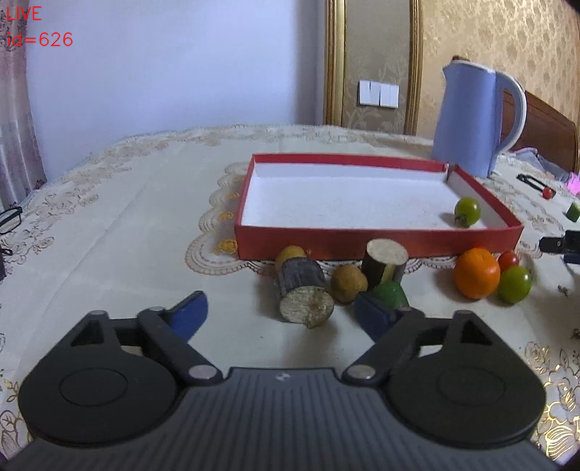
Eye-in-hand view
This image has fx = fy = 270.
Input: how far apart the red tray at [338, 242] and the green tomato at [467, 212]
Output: 7 in
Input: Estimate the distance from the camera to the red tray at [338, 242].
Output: 8 in
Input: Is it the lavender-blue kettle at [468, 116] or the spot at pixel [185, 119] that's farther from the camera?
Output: the spot at pixel [185, 119]
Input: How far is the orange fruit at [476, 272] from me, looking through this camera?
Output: 7 in
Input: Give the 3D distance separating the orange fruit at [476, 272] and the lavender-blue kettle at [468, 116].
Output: 15 in
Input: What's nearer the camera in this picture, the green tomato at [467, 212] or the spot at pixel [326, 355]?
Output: the spot at pixel [326, 355]
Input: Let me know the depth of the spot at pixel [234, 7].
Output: 27 in
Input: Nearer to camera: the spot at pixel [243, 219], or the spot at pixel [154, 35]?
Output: the spot at pixel [243, 219]
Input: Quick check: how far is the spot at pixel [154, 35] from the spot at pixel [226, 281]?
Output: 38 in
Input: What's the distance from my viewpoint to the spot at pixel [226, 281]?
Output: 8 in
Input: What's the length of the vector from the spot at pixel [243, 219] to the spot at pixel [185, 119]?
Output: 31 in
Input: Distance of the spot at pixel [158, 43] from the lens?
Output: 28 in
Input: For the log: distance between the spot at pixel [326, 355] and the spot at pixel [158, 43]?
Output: 41 in
